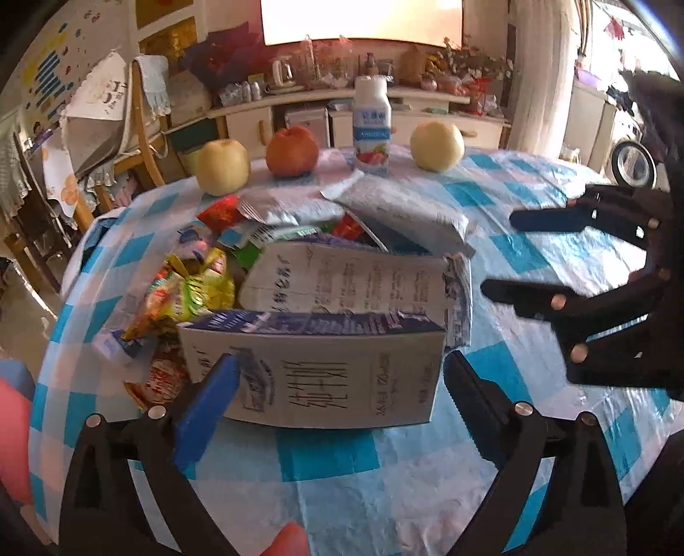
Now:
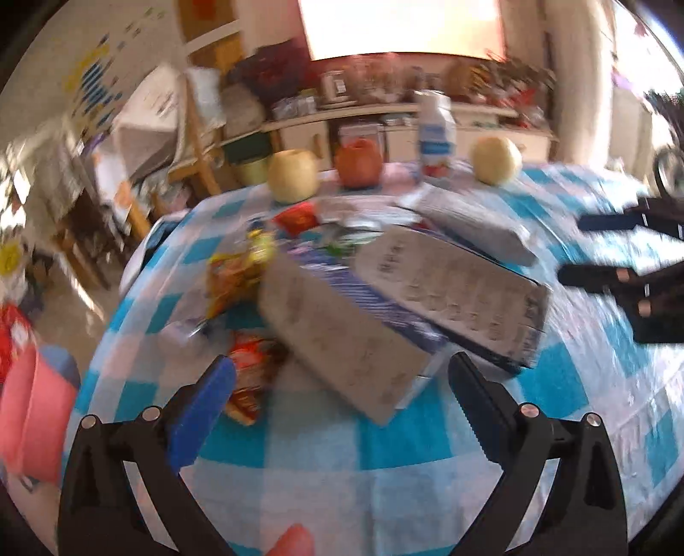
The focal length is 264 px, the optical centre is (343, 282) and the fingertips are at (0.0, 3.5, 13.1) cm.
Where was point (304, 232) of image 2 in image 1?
[227, 229]
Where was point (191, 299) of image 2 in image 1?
[124, 304]
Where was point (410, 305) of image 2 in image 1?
[312, 307]
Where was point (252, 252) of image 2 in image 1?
[177, 252]
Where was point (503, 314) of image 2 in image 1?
[423, 303]
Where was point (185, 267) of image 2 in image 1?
[118, 270]
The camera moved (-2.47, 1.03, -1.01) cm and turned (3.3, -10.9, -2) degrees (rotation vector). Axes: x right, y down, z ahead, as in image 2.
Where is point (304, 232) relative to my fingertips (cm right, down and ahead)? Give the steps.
Match in image 1: (227, 229)
Lens distortion: too large to triangulate
Depth by eye ≈ 24.3 cm
Right of the camera ≈ -3.7 cm
Down from the camera ≈ -4.8 cm
Offset = (right, down, depth) − fingertips = (-3.7, -4.8, 24.3) − (0.0, 3.5, 13.1) = (-3.7, -8.3, 11.2) cm
Between the fingers? no
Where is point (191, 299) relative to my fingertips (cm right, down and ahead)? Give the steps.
Match in image 1: (124, 304)
Lens distortion: too large to triangulate
Depth by eye ≈ 22.2 cm
Right of the camera ≈ -14.6 cm
Down from the camera ≈ 1.6 cm
Offset = (right, down, depth) − fingertips = (-14.6, 1.6, 22.2) − (0.0, 3.5, 13.1) = (-14.6, -1.9, 9.1) cm
Between the fingers? no
